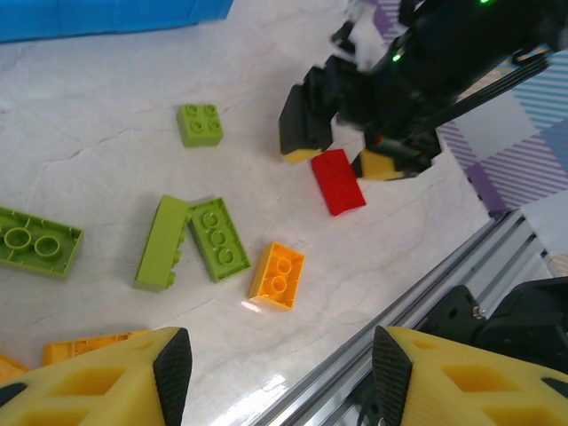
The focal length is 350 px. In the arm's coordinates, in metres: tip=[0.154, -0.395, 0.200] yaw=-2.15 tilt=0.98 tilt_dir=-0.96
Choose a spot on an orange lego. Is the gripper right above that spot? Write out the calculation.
Orange lego: at (277, 275)
Spot straight below the gripper: (153, 362)
Error right in the image ≈ 0.084 m
Error up in the image ≈ 0.066 m
Image right, in the arm's axes = (cos(yaw), sin(yaw)) = (cos(-2.15), sin(-2.15)) = (-0.547, -0.837)
Image up, in the arm's axes = (-sin(yaw), cos(yaw)) = (0.837, -0.547)
Move = error right · image right + error up · image up = 0.084 · (-0.547, -0.837) + 0.066 · (0.837, -0.547) = (0.009, -0.106) m
Goal = tip + move = (0.154, -0.395) + (0.009, -0.106) = (0.163, -0.501) m
Distance to move = √(0.009² + (-0.106)²) = 0.106 m
Lined up (within 0.02 m)? 0.106 ≥ 0.02, so no
